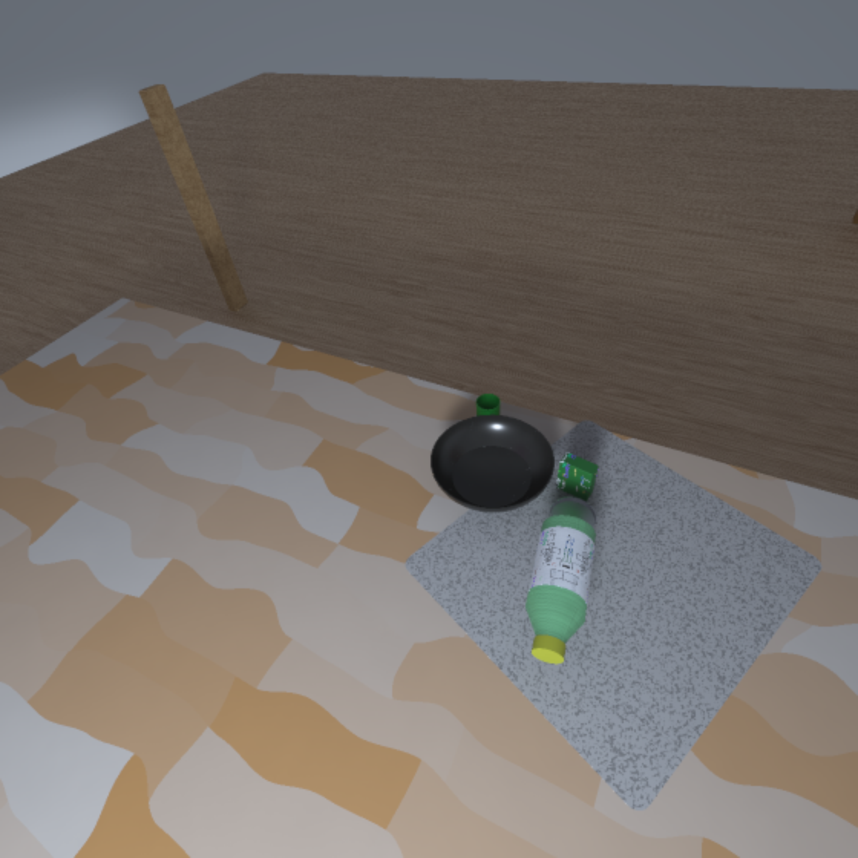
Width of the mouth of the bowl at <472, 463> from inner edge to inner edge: 14.9 cm
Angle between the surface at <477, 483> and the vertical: 90 deg
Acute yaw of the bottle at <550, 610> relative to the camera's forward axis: 23 deg
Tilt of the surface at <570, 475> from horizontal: 89 deg
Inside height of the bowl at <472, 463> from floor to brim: 3.3 cm
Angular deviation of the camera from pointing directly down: 44 deg
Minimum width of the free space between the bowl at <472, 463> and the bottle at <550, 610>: 3.1 cm
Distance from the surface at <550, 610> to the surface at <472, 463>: 23.7 cm
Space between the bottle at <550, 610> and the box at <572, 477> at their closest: 6.6 cm
